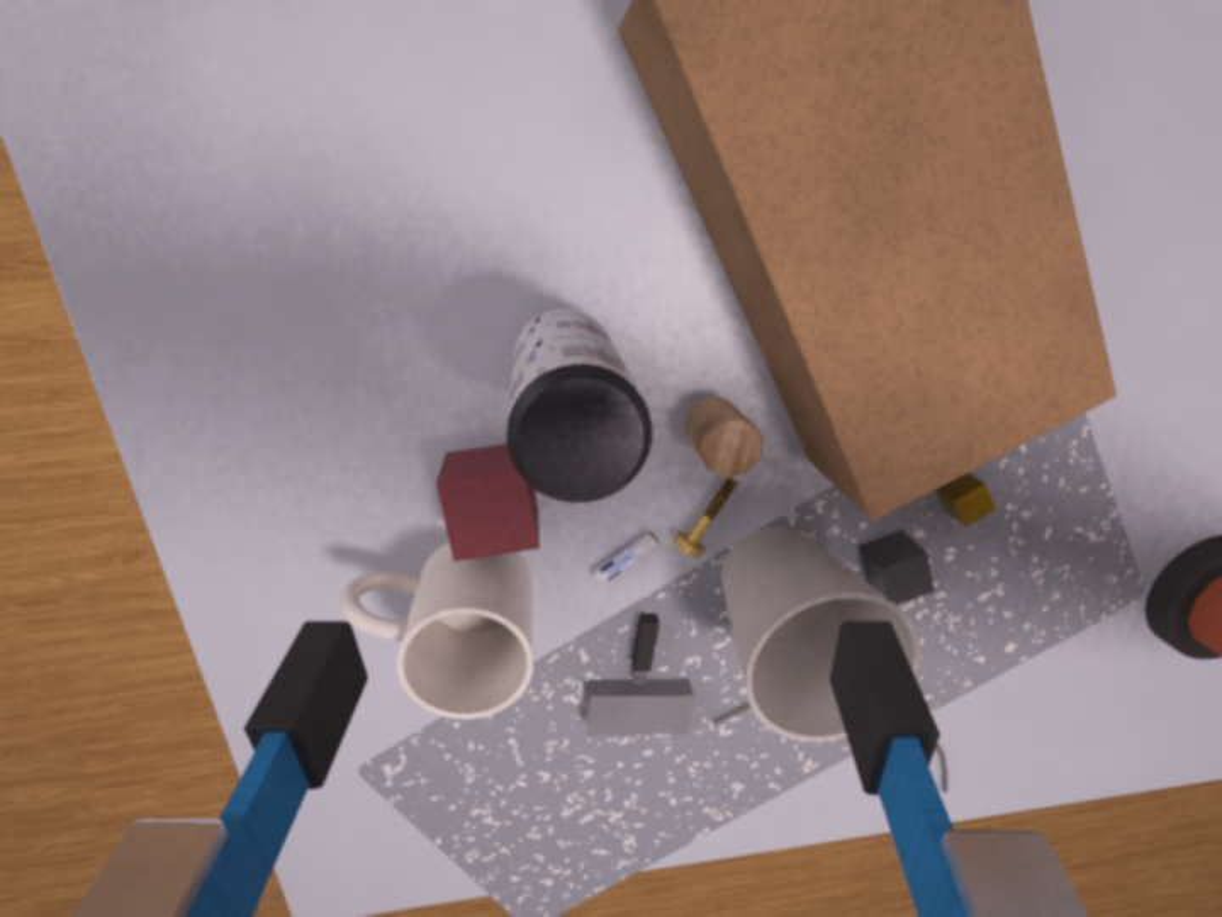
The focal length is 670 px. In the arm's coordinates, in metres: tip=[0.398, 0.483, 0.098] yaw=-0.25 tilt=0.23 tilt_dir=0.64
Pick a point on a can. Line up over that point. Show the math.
Can: pixel (574, 410)
Going straight down, the gripper lands at: (567, 460)
Gap right in the picture: about 0.004 m
Gap up in the picture: about 0.018 m
Picture right, in the arm's axes = (cos(yaw), sin(yaw)) = (cos(-0.25), sin(-0.25)) = (0.969, -0.247)
Picture up, in the arm's axes = (-sin(yaw), cos(yaw)) = (0.247, 0.969)
Move = gap right * picture right + gap up * picture up = 0.004 * (0.969, -0.247) + 0.018 * (0.247, 0.969) = (0.008, 0.016) m
Goal = tip + move = (0.398, 0.483) + (0.008, 0.016) = (0.406, 0.499) m
Distance to move = sqrt(0.008^2 + 0.016^2) = 0.018 m
Lined up before the move (within 0.02 m)? 0.018 < 0.02, so yes
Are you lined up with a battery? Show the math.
Battery: pixel (625, 557)
Going straight down, the gripper lands at: (567, 460)
Gap right in the picture: about 0.035 m
Gap up in the picture: about -0.113 m
Picture right, in the arm's axes = (cos(yaw), sin(yaw)) = (cos(-0.25), sin(-0.25)) = (0.969, -0.247)
Picture up, in the arm's axes = (-sin(yaw), cos(yaw)) = (0.247, 0.969)
Move = gap right * picture right + gap up * picture up = 0.035 * (0.969, -0.247) + (-0.113) * (0.247, 0.969) = (0.006, -0.118) m
Goal = tip + move = (0.398, 0.483) + (0.006, -0.118) = (0.404, 0.365) m
Distance to move = sqrt(0.006^2 + (-0.118)^2) = 0.118 m
Lined up (within 0.02 m)? 0.118 >= 0.02, so no
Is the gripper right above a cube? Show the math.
Cube: pixel (486, 505)
Going straight down, the gripper lands at: (567, 460)
Gap right in the picture: about -0.039 m
Gap up in the picture: about -0.056 m
Picture right, in the arm's axes = (cos(yaw), sin(yaw)) = (cos(-0.25), sin(-0.25)) = (0.969, -0.247)
Picture up, in the arm's axes = (-sin(yaw), cos(yaw)) = (0.247, 0.969)
Move = gap right * picture right + gap up * picture up = -0.039 * (0.969, -0.247) + (-0.056) * (0.247, 0.969) = (-0.052, -0.045) m
Goal = tip + move = (0.398, 0.483) + (-0.052, -0.045) = (0.346, 0.438) m
Distance to move = sqrt((-0.052)^2 + (-0.045)^2) = 0.069 m
Lined up (within 0.02 m)? 0.069 >= 0.02, so no
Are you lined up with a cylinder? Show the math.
Cylinder: pixel (723, 437)
Going straight down, the gripper lands at: (567, 460)
Gap right in the picture: about 0.084 m
Gap up in the picture: about -0.029 m, after correcting for the viewing angle (in raw pixels, the point is above the landing spot)
Picture right, in the arm's axes = (cos(yaw), sin(yaw)) = (cos(-0.25), sin(-0.25)) = (0.969, -0.247)
Picture up, in the arm's axes = (-sin(yaw), cos(yaw)) = (0.247, 0.969)
Move = gap right * picture right + gap up * picture up = 0.084 * (0.969, -0.247) + (-0.029) * (0.247, 0.969) = (0.074, -0.049) m
Goal = tip + move = (0.398, 0.483) + (0.074, -0.049) = (0.472, 0.434) m
Distance to move = sqrt(0.074^2 + (-0.049)^2) = 0.089 m
Lined up (within 0.02 m)? 0.089 >= 0.02, so no
